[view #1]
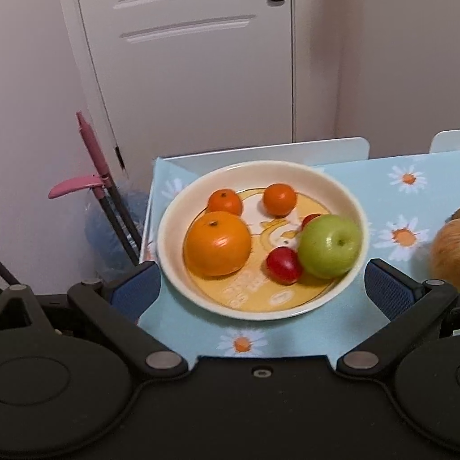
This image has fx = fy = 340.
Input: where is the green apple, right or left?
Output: Right
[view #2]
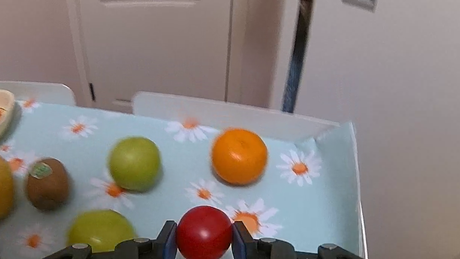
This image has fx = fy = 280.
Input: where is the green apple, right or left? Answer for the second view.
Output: Left
